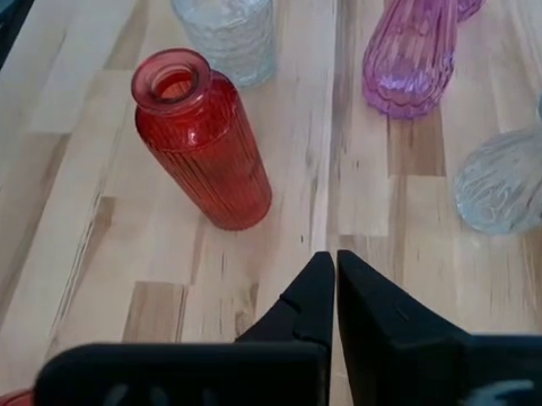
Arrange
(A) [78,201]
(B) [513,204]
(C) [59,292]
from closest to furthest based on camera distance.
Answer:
(B) [513,204] → (C) [59,292] → (A) [78,201]

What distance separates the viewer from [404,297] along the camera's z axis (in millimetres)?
72

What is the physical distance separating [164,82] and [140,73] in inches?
0.41

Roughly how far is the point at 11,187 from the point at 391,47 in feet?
1.033

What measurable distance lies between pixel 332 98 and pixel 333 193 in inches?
3.42

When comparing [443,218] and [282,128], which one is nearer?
[443,218]

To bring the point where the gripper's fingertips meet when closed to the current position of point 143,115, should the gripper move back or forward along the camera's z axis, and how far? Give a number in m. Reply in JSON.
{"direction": "forward", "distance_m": 0.061}

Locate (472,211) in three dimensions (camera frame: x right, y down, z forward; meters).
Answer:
(0.133, 0.006, 0.231)

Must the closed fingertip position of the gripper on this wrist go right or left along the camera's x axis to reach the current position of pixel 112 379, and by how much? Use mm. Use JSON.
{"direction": "left", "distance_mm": 35}

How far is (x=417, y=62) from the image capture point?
25.3cm

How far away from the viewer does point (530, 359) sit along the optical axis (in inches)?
1.29

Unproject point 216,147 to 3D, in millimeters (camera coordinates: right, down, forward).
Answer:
(-26, -27, 178)

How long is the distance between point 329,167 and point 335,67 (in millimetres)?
100

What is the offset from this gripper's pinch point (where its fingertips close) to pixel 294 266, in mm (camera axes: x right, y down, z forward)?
(-3, 25, 146)

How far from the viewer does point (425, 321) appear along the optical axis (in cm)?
6.2

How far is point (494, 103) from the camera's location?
0.925ft

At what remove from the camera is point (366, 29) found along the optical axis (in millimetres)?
329

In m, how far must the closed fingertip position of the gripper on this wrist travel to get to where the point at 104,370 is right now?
0.080

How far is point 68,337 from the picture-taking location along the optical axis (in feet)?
0.840

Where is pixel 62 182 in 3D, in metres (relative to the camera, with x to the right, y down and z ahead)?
(-0.166, -0.017, 0.306)

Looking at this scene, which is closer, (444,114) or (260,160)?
(260,160)

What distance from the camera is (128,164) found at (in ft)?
1.000

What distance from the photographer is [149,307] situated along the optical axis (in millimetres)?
257

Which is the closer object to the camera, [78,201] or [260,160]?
[260,160]

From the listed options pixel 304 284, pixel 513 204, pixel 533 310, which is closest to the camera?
pixel 304 284

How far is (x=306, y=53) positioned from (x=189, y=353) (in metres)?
0.329

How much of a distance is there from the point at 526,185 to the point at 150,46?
33.3cm
